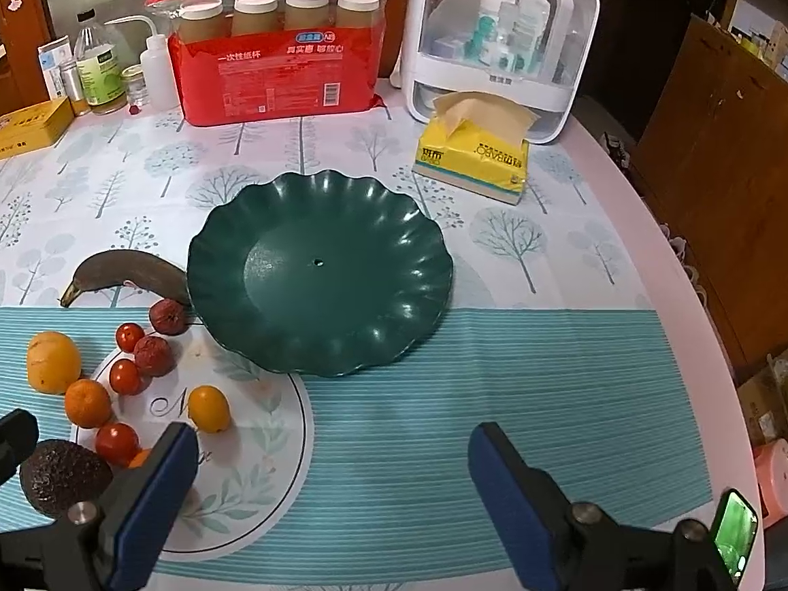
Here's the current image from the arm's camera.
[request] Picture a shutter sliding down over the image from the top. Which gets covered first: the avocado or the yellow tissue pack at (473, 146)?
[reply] the yellow tissue pack
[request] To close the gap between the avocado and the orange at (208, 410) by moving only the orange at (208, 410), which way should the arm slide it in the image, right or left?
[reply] left
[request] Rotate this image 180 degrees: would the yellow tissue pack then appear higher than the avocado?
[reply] no
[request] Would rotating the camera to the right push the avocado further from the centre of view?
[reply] yes
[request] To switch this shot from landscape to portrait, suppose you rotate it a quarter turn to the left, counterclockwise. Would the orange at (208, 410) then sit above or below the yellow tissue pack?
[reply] below
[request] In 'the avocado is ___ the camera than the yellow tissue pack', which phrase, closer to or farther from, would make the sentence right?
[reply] closer to
